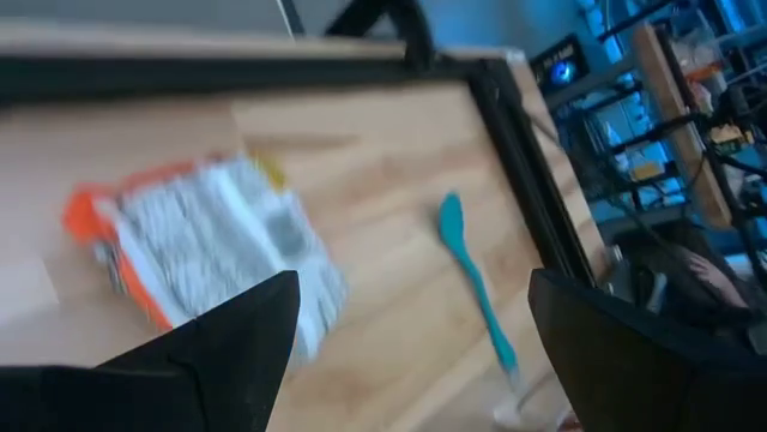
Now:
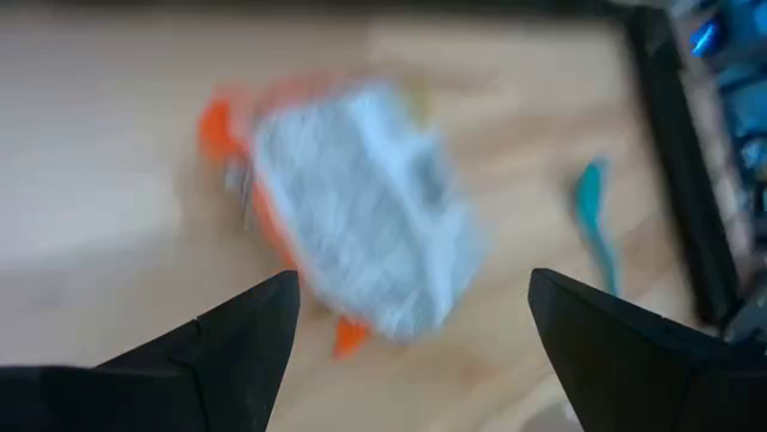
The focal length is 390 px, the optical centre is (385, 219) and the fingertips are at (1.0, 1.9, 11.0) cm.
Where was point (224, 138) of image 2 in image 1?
[90, 223]
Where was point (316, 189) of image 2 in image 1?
[182, 255]
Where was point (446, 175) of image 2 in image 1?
[306, 227]
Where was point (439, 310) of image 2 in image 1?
[308, 344]
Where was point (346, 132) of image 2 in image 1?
[206, 204]
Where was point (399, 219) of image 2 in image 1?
[263, 269]
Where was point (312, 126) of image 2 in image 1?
[171, 202]
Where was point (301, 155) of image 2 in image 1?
[164, 228]
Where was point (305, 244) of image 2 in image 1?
[175, 303]
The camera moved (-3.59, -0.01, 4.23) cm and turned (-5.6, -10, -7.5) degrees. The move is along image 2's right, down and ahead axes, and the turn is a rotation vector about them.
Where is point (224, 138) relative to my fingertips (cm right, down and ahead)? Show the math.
Same point in image 1: (90, 223)
Lens distortion: small, but the point shifts too little to triangulate reliably
Depth by eye: about 14.3 cm
Right of the camera = (x - centre x) * depth / focal length = (224 - 385) * 14.3 / 390 = -5.9 cm
Down from the camera = (y - centre y) * depth / focal length = (138 - 219) * 14.3 / 390 = -3.0 cm
From the fingertips = (right, down, depth) - fingertips = (-5.9, -3.0, 14.3) - (1.0, 1.9, 11.0) = (-6.9, -4.9, 3.3) cm
If I closed now, would that point be between the fingertips? no
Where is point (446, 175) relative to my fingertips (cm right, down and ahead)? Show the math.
Same point in image 1: (306, 227)
Lens distortion: small
Corrected for the turn = (306, 227) rotated by (5.6, 10, 7.5) degrees = (377, 183)
Disparity in x = 377 - 446 = -69 px
Pixels from centre = 377 - 385 = -8 px
Depth = (focal length * move right - pixels from centre * move ahead) / disparity = (390 * (-3.59) - (-8) * 4.23) / (-69) = (-1400.1 - (-33.84)) / (-69) = -1366.26 / (-69) = 19.8 cm
Right of the camera = (x - centre x) * depth / focal length = (446 - 385) * 19.8 / 390 = 3.1 cm
Down from the camera = (y - centre y) * depth / focal length = (175 - 219) * 19.8 / 390 = -2.2 cm
From the fingertips = (right, down, depth) - fingertips = (3.1, -2.2, 19.8) - (1.0, 1.9, 11.0) = (2.1, -4.1, 8.8) cm
If I closed now, would that point be between the fingertips? no
